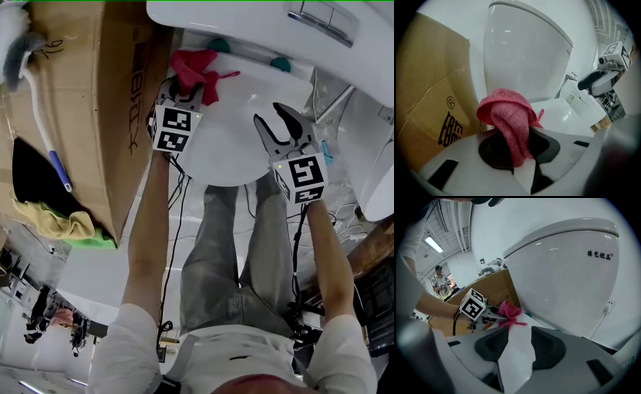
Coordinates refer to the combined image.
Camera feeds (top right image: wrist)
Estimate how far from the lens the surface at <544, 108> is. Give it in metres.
0.185 m.
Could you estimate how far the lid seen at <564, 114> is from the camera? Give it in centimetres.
18.3 cm.
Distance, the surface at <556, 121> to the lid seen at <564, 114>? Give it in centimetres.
6.9 cm.
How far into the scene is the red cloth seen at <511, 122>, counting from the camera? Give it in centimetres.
7.5 cm.
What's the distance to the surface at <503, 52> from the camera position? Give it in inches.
4.3 in.
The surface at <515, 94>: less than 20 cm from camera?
Yep.
